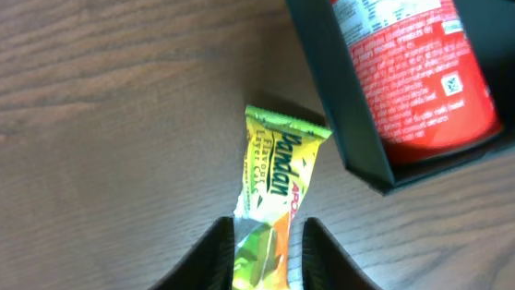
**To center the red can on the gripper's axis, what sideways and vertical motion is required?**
7.1cm right, 3.2cm up

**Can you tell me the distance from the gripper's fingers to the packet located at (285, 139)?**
Roughly 9.8cm

